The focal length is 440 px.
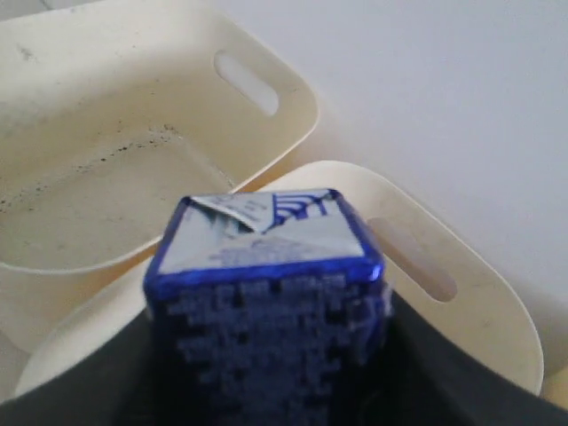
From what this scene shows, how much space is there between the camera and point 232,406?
84 millimetres

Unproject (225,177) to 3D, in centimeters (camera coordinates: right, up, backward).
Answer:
(-5.5, 1.7, -42.6)

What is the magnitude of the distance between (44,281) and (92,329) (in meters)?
0.039

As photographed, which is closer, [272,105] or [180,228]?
[180,228]

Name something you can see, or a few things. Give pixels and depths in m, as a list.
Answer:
- blue-and-white soft pack (267,232): 0.090 m

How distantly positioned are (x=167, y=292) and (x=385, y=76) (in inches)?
10.39

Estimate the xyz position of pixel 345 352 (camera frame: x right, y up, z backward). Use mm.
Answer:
(12, -30, -82)

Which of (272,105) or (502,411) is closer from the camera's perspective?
(502,411)

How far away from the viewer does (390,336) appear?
0.090 metres

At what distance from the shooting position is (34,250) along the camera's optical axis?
0.333m

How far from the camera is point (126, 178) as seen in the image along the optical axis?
0.397 meters

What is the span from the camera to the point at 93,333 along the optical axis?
17.8 centimetres

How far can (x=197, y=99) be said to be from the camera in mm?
414

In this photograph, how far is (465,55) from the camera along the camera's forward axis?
0.872 ft

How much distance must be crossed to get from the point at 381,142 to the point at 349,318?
10.30 inches

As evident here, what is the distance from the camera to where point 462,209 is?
316 mm

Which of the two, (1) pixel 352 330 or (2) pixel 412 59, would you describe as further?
(2) pixel 412 59

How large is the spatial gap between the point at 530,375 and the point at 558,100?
15.0 centimetres
